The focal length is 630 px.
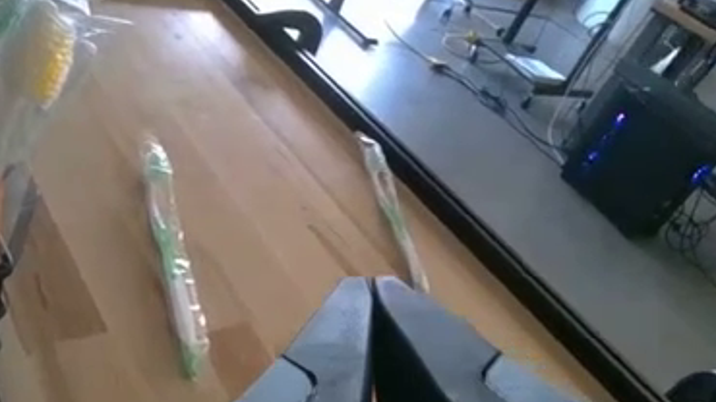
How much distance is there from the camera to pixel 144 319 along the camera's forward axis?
0.346m

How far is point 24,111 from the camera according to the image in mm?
188

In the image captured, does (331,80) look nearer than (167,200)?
No

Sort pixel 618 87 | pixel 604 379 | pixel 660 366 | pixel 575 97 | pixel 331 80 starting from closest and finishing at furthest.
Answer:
1. pixel 604 379
2. pixel 331 80
3. pixel 660 366
4. pixel 618 87
5. pixel 575 97

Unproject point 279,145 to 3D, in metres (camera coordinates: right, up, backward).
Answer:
(-0.070, 0.049, -0.549)

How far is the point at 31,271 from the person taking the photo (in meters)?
0.338

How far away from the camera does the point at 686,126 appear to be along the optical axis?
2.633 m

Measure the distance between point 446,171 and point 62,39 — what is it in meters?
2.432

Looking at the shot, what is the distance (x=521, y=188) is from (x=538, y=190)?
0.103m

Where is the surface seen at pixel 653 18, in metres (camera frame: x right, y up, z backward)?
(1.459, 0.910, -3.166)

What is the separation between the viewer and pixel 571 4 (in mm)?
4050

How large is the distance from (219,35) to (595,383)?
495mm

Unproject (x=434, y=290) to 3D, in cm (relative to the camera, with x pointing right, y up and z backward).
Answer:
(5.7, -6.8, -47.7)

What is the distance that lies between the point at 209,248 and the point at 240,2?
1.385ft

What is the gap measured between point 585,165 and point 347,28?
55.00 inches

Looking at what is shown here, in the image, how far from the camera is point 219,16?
711mm

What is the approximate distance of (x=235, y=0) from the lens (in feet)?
2.429

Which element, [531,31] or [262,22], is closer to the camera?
[262,22]

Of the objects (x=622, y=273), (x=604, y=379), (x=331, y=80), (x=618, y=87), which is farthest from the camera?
(x=618, y=87)

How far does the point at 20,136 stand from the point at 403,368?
16.7cm

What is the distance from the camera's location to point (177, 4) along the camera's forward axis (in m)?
0.689

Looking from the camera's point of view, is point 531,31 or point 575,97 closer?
point 575,97

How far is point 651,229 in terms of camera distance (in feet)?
9.190
